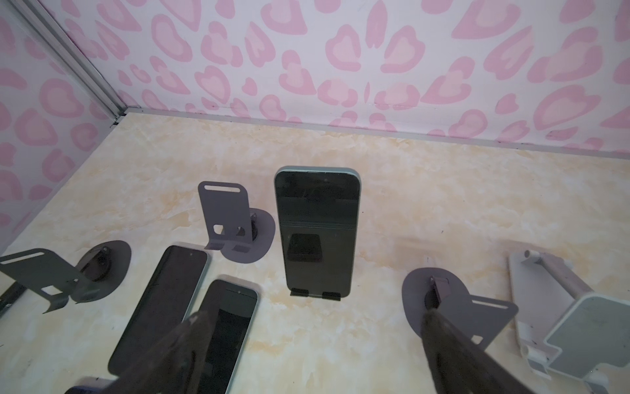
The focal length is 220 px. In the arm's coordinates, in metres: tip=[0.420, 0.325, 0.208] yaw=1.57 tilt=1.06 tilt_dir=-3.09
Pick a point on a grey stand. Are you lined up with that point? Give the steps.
Grey stand: pixel (57, 281)
Going straight down, the gripper lands at: (326, 343)
Gap right in the picture ≈ -0.316 m
Gap up in the picture ≈ 0.060 m
Picture right, in the arm's axes = (cos(yaw), sin(yaw)) = (cos(1.57), sin(1.57)) = (0.001, 1.000)
Picture up, in the arm's axes = (-sin(yaw), cos(yaw)) = (-1.000, 0.001)
Move = gap right * picture right + gap up * picture up = -0.316 * (0.001, 1.000) + 0.060 * (-1.000, 0.001) = (-0.060, -0.316) m
New position = tip + move = (0.420, 0.325) + (-0.060, -0.316) = (0.360, 0.009) m
Distance to move = sqrt((-0.060)^2 + (-0.316)^2) = 0.322 m
Lined up (within 0.02 m)? 0.322 >= 0.02, so no
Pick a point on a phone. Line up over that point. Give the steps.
Phone: pixel (165, 304)
Going straight down, the gripper lands at: (326, 343)
Gap right in the picture ≈ -0.207 m
Gap up in the picture ≈ 0.042 m
Picture right, in the arm's axes = (cos(yaw), sin(yaw)) = (cos(1.57), sin(1.57)) = (0.001, 1.000)
Picture up, in the arm's axes = (-sin(yaw), cos(yaw)) = (-1.000, 0.001)
Move = gap right * picture right + gap up * picture up = -0.207 * (0.001, 1.000) + 0.042 * (-1.000, 0.001) = (-0.042, -0.207) m
New position = tip + move = (0.420, 0.325) + (-0.042, -0.207) = (0.378, 0.118) m
Distance to move = sqrt((-0.042)^2 + (-0.207)^2) = 0.211 m
Lined up before moving (within 0.02 m)? 0.211 >= 0.02, so no
